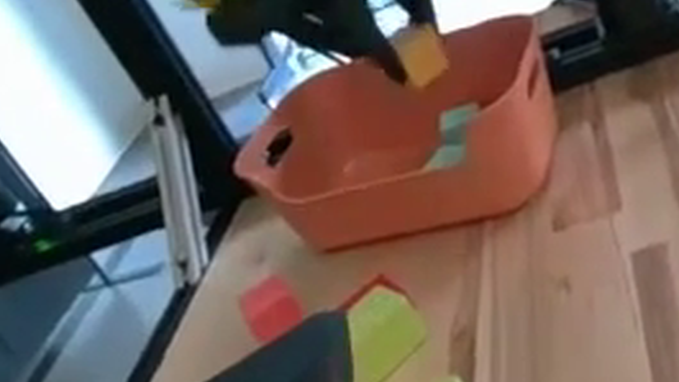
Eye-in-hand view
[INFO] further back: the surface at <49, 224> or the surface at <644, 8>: the surface at <49, 224>
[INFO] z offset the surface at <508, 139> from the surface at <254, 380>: 40 centimeters
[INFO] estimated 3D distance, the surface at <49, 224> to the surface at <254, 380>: 77 centimeters
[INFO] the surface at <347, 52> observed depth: 49 centimeters
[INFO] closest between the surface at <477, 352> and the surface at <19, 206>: the surface at <477, 352>
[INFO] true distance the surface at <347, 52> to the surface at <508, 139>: 11 centimeters
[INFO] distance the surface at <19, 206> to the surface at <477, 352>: 53 centimeters
